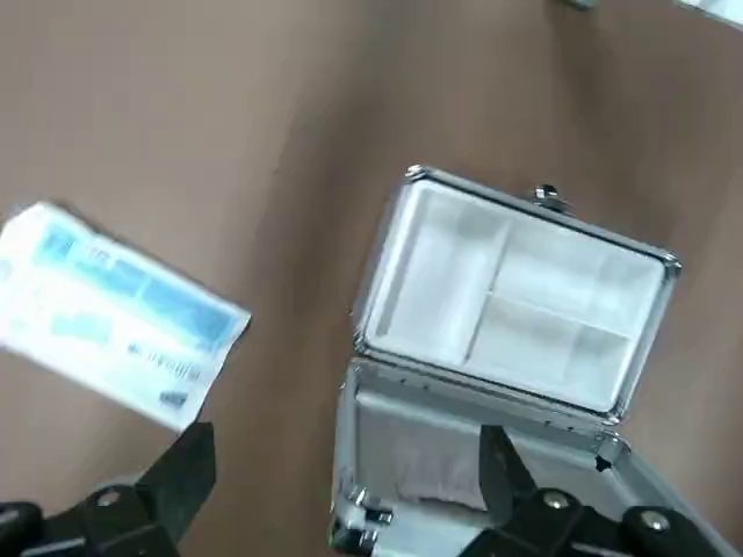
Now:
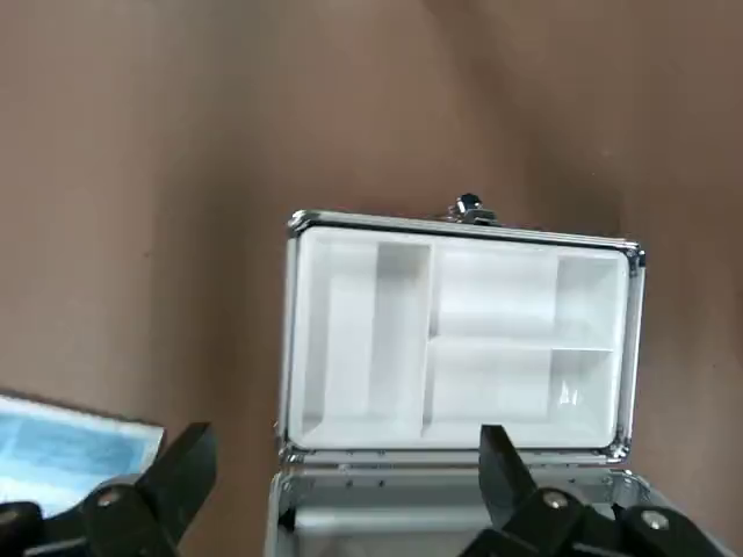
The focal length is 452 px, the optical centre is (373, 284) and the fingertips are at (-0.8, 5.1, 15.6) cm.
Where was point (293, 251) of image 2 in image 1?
[404, 194]
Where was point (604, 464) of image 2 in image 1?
[599, 424]
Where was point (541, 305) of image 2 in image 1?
[582, 288]
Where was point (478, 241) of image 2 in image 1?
[545, 223]
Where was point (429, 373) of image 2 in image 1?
[479, 319]
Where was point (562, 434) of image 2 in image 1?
[570, 392]
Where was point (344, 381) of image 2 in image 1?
[411, 307]
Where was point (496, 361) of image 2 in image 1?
[533, 323]
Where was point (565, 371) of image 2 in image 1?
[587, 345]
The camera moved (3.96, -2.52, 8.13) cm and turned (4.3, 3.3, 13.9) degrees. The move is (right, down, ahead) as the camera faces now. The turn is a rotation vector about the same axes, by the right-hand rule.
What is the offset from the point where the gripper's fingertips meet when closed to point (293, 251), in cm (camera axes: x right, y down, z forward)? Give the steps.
In image 1: (404, 194)
Lens distortion: small
Corrected for the turn = (404, 194) rotated by (-4.3, -3.3, -13.9) degrees = (360, 227)
Disparity in x = 360 - 293 = 67 px
Pixels from centre = 360 - 373 = -13 px
Depth = (focal length × move right - pixels from centre × move ahead) / disparity = (452 × 3.96 - (-13) × 8.13) / 67 = (1789.92 - (-105.69)) / 67 = 1895.61 / 67 = 28.3 cm
Right of the camera = (x - centre x) × depth / focal length = (293 - 373) × 28.3 / 452 = -5.0 cm
Down from the camera = (y - centre y) × depth / focal length = (251 - 284) × 28.3 / 452 = -2.1 cm
Offset = (right, down, depth) - fingertips = (-5.0, -2.1, 28.3) - (-0.8, 5.1, 15.6) = (-4.2, -7.2, 12.7) cm
Between the fingers? no
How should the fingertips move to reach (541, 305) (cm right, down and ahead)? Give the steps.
In image 1: (582, 288)
Lens distortion: small
Corrected for the turn = (582, 288) rotated by (-4.3, -3.3, -13.9) degrees = (550, 275)
Disparity in y = 275 - 305 = -30 px
Pixels from centre = 275 - 284 = -9 px
Depth = (focal length × move down - pixels from centre × move ahead) / disparity = (452 × (-2.52) - (-9) × 8.13) / (-30) = (-1139.04 - (-73.17)) / (-30) = -1065.87 / (-30) = 35.5 cm
Right of the camera = (x - centre x) × depth / focal length = (541 - 373) × 35.5 / 452 = 13.2 cm
Down from the camera = (y - centre y) × depth / focal length = (305 - 284) × 35.5 / 452 = 1.6 cm
Offset = (right, down, depth) - fingertips = (13.2, 1.6, 35.5) - (-0.8, 5.1, 15.6) = (14.0, -3.5, 19.9) cm
Between the fingers? no
